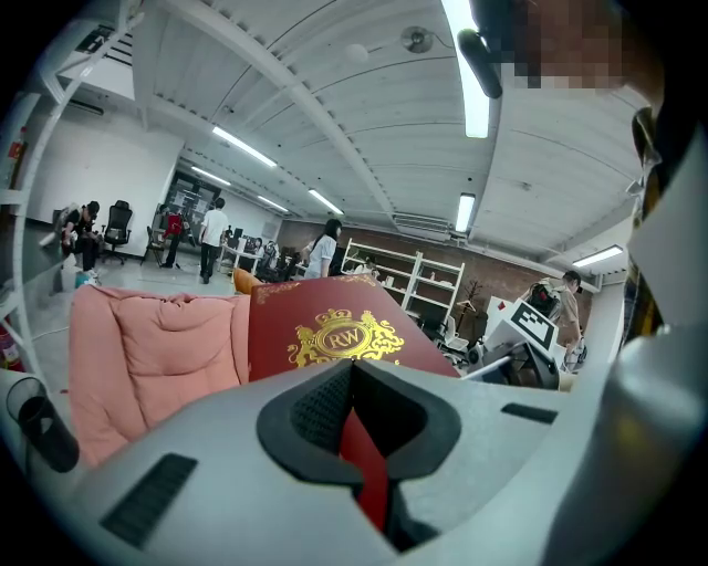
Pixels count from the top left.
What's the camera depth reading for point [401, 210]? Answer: In camera coordinates, point [401, 210] has a depth of 3.96 meters.
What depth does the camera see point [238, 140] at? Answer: Point [238, 140] is at a depth of 1.81 meters.
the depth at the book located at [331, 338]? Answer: The camera sees the book located at [331, 338] at a depth of 0.15 meters.
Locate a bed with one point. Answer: This photo doesn't show any bed.
